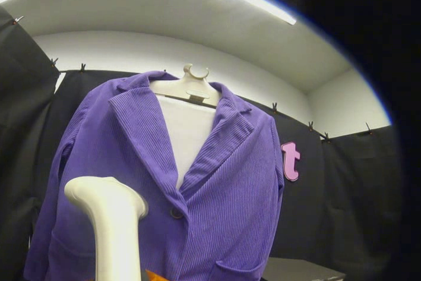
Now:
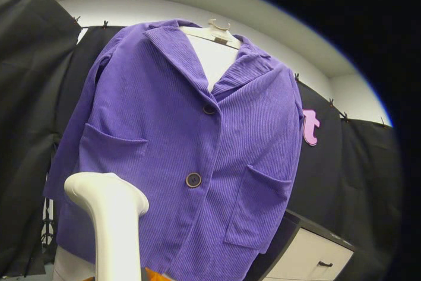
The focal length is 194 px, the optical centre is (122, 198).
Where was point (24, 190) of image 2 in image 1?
[8, 252]
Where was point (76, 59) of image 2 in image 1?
[54, 112]
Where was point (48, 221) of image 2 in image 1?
[34, 280]
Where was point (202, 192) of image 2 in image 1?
out of view
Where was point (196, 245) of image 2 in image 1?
out of view
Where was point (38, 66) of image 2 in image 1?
[15, 123]
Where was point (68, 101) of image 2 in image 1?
[47, 160]
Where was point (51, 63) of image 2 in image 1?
[28, 118]
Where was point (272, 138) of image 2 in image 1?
[247, 225]
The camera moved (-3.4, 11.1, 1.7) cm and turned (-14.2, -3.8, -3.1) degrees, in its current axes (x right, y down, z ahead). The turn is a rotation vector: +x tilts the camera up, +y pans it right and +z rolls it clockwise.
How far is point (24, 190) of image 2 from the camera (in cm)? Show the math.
Match in image 1: (8, 252)
Lens distortion: too large to triangulate
Depth ≈ 92.0 cm
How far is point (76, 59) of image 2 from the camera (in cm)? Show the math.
Match in image 1: (54, 112)
Lens distortion: too large to triangulate
Depth ≈ 90.2 cm
